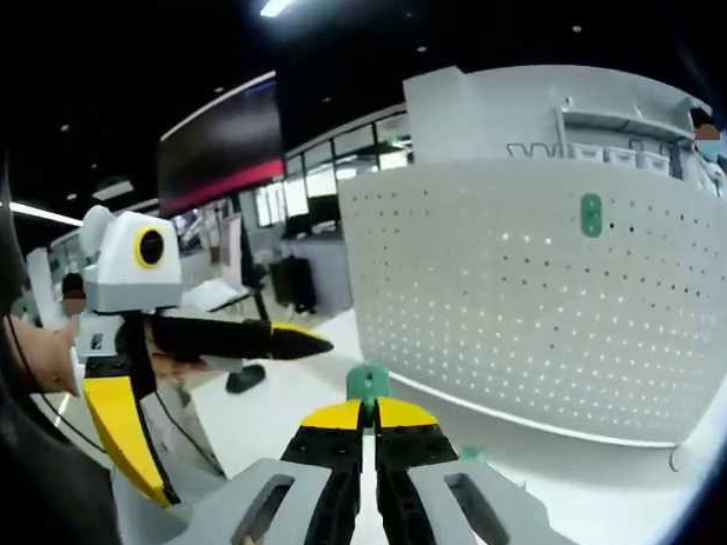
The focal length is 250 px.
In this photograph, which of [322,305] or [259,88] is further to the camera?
[322,305]

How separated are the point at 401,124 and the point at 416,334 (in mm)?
3744

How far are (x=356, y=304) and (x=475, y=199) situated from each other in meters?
0.288

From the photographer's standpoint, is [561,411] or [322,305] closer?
[561,411]

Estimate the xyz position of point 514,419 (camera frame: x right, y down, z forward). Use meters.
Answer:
(0.235, 0.228, 0.287)

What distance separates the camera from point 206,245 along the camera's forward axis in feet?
12.273

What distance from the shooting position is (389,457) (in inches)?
2.36

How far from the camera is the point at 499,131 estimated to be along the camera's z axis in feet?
6.694

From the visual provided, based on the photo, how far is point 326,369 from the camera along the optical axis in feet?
1.653

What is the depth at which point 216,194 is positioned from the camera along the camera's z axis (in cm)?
64.0

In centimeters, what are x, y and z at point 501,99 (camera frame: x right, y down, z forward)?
(144.4, -187.2, 187.9)

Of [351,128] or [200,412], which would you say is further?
[351,128]

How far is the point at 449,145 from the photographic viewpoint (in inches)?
91.74

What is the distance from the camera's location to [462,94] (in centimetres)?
203.8

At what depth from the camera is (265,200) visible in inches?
199.93

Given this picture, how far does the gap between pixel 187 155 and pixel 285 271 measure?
203.7cm

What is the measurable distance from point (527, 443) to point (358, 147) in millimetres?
4381

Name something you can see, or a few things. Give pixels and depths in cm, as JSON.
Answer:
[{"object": "white perforated mounting plate", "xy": [541, 310], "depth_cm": 23.6}]
